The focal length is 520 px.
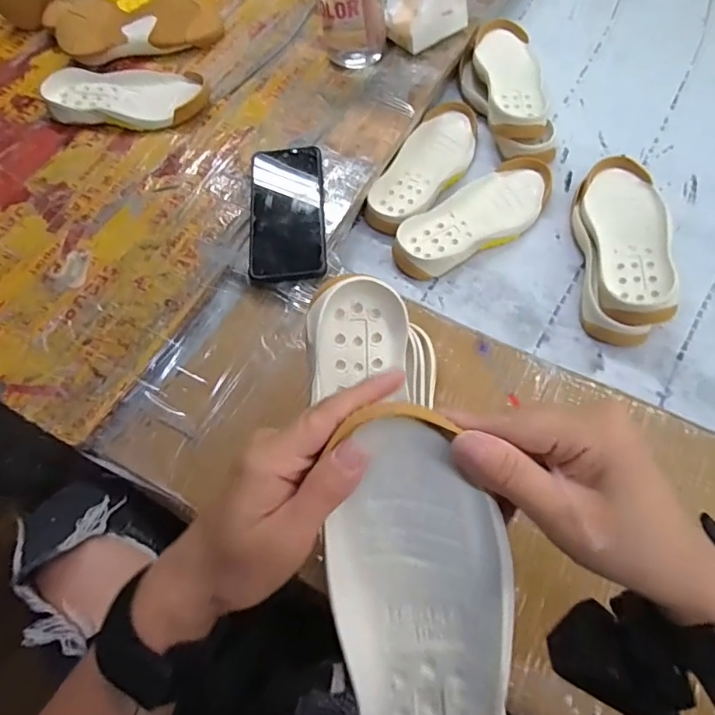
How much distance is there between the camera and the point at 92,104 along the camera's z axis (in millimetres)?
655

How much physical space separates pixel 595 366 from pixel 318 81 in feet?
1.607

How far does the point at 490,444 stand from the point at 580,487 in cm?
3.8

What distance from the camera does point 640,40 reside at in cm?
68.3

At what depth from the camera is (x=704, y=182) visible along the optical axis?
575 millimetres

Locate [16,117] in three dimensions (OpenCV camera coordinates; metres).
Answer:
(-0.447, -0.317, 0.679)

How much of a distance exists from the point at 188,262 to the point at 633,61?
66.1 centimetres

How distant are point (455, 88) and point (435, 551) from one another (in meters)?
0.647

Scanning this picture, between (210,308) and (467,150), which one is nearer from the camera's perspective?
(210,308)

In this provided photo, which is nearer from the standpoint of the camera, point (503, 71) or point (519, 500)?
point (519, 500)

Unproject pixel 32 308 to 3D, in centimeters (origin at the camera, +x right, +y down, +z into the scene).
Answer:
(-33.4, -5.3, 55.1)

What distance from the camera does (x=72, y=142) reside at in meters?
0.646

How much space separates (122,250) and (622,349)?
1.758ft

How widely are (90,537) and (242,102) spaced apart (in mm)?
519

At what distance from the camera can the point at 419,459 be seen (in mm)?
244

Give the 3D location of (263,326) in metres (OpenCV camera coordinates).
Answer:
(-0.092, -0.033, 0.517)

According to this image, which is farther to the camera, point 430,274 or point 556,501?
point 430,274

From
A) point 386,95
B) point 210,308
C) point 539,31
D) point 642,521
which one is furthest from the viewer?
point 539,31

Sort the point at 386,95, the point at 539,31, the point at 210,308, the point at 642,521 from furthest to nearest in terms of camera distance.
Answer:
the point at 539,31
the point at 386,95
the point at 210,308
the point at 642,521

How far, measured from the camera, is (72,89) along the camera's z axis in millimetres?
654

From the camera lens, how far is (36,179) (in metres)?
0.626

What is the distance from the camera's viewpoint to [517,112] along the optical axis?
597mm

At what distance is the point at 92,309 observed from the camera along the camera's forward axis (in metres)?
0.544
